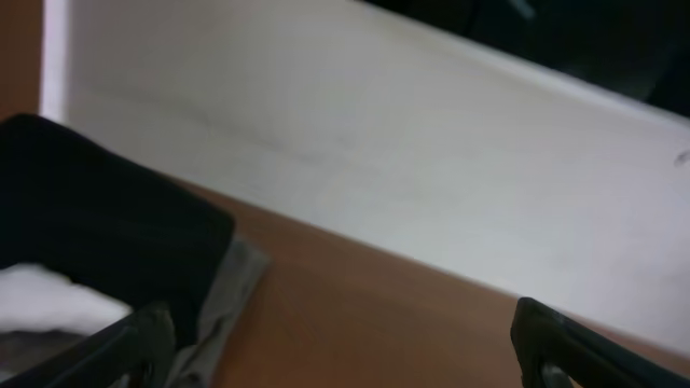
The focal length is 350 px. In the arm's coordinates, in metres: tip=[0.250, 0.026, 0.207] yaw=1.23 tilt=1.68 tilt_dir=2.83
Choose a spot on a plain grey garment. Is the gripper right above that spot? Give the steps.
Plain grey garment: at (245, 262)
Going straight down, the gripper lands: below the picture
Gap right in the picture ≈ -0.059 m
Gap up in the picture ≈ 0.278 m
Picture right, in the arm's axes = (cos(yaw), sin(yaw)) = (cos(1.23), sin(1.23)) = (0.334, 0.942)
Picture up, in the arm's axes = (-sin(yaw), cos(yaw)) = (-0.942, 0.334)
Move = gap right × picture right + gap up × picture up = -0.059 × (0.334, 0.942) + 0.278 × (-0.942, 0.334) = (-0.282, 0.037) m
Goal = tip + move = (0.250, 0.026) + (-0.282, 0.037) = (-0.032, 0.063) m
Length of the move = √((-0.282)² + 0.037²) = 0.284 m
Lined up (within 0.02 m)? 0.284 ≥ 0.02, so no
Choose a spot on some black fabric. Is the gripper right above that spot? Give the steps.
Black fabric: at (99, 221)
Going straight down, the gripper lands: below the picture
Gap right in the picture ≈ -0.175 m
Gap up in the picture ≈ 0.187 m
Picture right, in the arm's axes = (cos(yaw), sin(yaw)) = (cos(1.23), sin(1.23)) = (0.334, 0.942)
Picture up, in the arm's axes = (-sin(yaw), cos(yaw)) = (-0.942, 0.334)
Move = gap right × picture right + gap up × picture up = -0.175 × (0.334, 0.942) + 0.187 × (-0.942, 0.334) = (-0.235, -0.102) m
Goal = tip + move = (0.250, 0.026) + (-0.235, -0.102) = (0.015, -0.076) m
Length of the move = √((-0.235)² + (-0.102)²) = 0.256 m
Lined up (within 0.02 m)? 0.256 ≥ 0.02, so no
